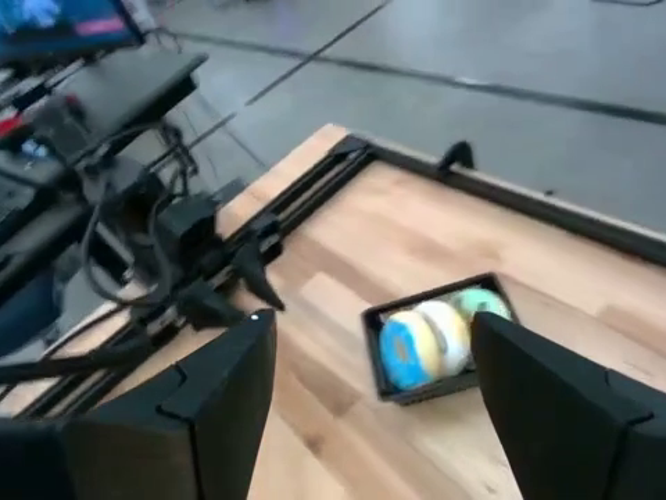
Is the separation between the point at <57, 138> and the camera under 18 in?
nope
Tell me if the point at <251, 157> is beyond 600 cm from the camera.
nope
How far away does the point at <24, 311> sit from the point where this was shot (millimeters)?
1399 mm
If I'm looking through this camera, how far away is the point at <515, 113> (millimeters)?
2195 mm
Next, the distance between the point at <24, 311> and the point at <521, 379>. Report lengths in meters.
1.659 m
